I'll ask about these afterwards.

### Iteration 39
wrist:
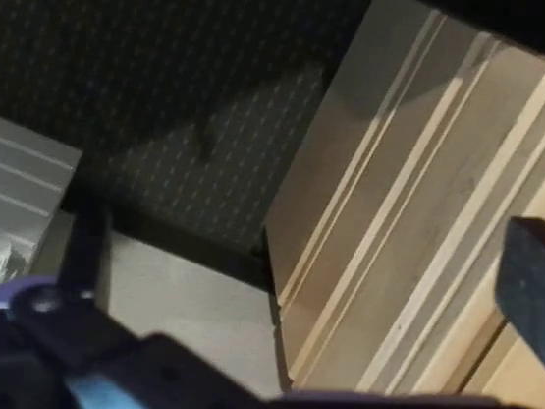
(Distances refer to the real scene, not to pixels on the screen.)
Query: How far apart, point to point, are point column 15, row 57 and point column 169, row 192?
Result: 34.3 centimeters
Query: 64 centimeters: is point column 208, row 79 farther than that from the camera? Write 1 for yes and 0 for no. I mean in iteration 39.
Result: 1

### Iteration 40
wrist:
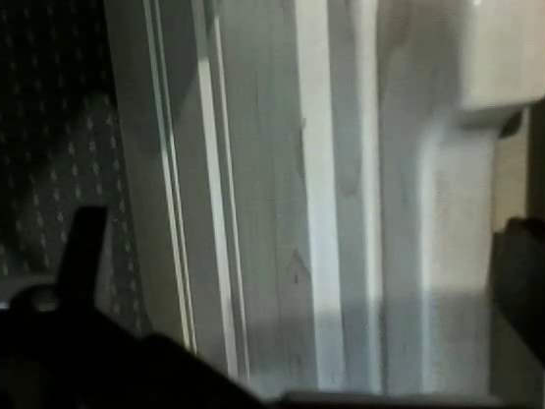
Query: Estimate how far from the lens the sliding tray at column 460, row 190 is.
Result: 17.3 centimeters
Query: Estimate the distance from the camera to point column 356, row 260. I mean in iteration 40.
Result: 21.6 centimeters
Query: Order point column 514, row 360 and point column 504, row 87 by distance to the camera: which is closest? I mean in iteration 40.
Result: point column 504, row 87
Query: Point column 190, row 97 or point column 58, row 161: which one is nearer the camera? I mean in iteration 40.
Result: point column 190, row 97
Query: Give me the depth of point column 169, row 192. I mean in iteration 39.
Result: 123.2 centimeters
